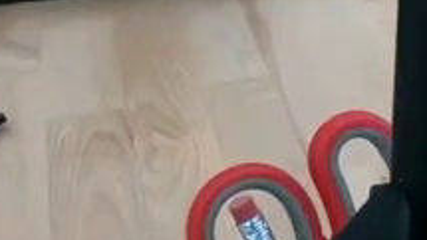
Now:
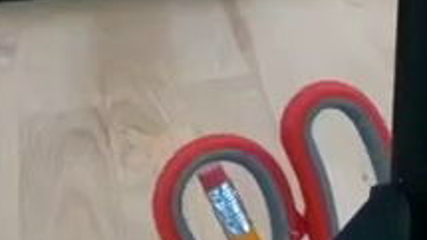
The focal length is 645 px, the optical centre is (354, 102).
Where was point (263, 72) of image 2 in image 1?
[282, 73]
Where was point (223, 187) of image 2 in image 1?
[254, 220]
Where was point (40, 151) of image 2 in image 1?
[67, 155]
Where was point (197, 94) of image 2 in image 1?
[218, 95]
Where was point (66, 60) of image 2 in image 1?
[89, 61]
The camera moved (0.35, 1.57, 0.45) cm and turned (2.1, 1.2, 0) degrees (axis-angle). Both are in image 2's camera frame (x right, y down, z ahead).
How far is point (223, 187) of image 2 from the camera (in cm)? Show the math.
In image 1: (254, 220)
Lens distortion: small
With the camera's turn undone = (254, 220) rotated by (-2.1, -1.2, 0) degrees = (239, 245)
Shift in y = 245 - 187 = 58 px
Pixels from centre = 245 - 102 = 143 px
Depth = (focal length * move down - pixels from centre * move ahead) / shift = (645 * 1.57 - 143 * 0.45) / 58 = (1012.65 - 64.35) / 58 = 948.3 / 58 = 16.3 cm
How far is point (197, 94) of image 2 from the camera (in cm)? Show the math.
In image 1: (218, 95)
Lens distortion: small
With the camera's turn undone = (218, 95) rotated by (-2.1, -1.2, 0) degrees = (204, 119)
Shift in y = 119 - 94 = 25 px
Pixels from centre = 119 - 102 = 17 px
Depth = (focal length * move down - pixels from centre * move ahead) / shift = (645 * 1.57 - 17 * 0.45) / 25 = (1012.65 - 7.65) / 25 = 1005 / 25 = 40.2 cm
